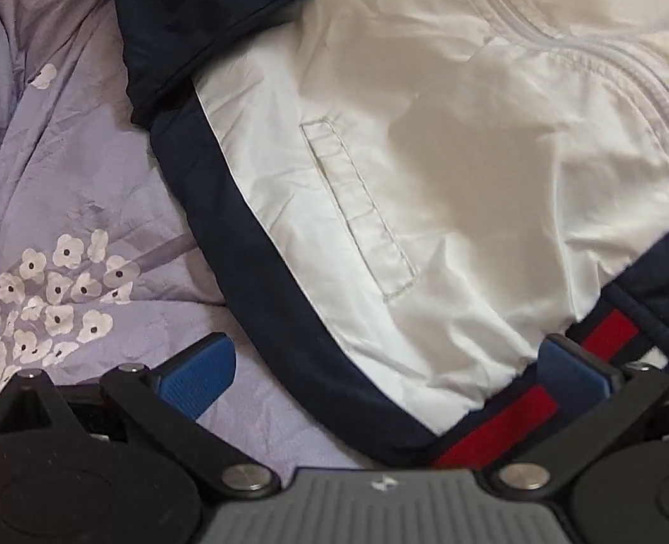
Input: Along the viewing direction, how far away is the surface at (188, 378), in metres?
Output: About 0.115 metres from the camera.
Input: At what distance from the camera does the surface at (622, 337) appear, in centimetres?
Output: Approximately 14.4 centimetres.
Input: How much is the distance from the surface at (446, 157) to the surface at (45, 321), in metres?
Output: Roughly 0.245 metres.
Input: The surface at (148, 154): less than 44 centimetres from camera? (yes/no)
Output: yes
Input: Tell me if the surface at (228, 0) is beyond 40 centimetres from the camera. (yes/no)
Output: no
